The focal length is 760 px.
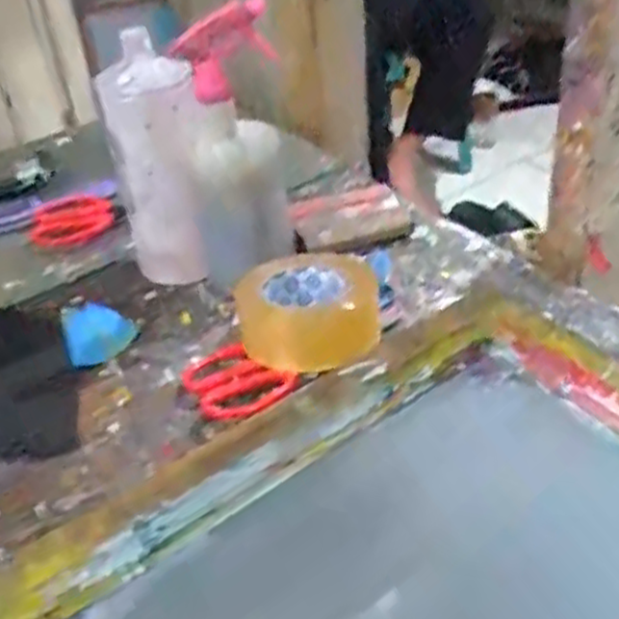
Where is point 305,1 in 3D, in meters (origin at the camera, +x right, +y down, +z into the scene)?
(-0.005, -0.391, 0.944)

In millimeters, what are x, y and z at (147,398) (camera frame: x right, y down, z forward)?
(-131, 72, 618)

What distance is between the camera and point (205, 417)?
0.59m

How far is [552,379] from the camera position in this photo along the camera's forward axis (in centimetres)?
58.3

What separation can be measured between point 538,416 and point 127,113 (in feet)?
1.35

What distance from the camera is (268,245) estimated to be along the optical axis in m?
0.76

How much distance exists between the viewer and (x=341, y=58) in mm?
1053

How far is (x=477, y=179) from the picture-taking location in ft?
7.45

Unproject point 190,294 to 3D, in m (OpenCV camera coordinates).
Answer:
(-0.115, -0.015, 0.726)

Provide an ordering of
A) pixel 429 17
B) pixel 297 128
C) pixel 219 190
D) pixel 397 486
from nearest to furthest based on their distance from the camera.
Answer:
1. pixel 397 486
2. pixel 219 190
3. pixel 297 128
4. pixel 429 17

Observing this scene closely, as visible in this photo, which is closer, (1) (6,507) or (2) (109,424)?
(1) (6,507)

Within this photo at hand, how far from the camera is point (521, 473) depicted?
0.56m

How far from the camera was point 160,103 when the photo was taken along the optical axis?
618 mm

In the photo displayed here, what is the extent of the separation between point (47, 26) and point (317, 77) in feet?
3.61

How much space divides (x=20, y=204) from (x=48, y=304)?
22.0cm

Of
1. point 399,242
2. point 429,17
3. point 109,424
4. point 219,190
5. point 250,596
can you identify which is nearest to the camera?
point 250,596

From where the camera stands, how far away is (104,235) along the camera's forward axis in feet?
2.63

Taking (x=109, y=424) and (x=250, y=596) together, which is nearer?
(x=250, y=596)

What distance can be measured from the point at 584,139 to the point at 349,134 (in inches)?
19.02

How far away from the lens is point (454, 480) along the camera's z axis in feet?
1.79

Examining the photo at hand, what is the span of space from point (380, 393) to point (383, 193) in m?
0.30

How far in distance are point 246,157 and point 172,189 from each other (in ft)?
0.25

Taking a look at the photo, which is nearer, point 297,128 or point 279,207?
point 279,207
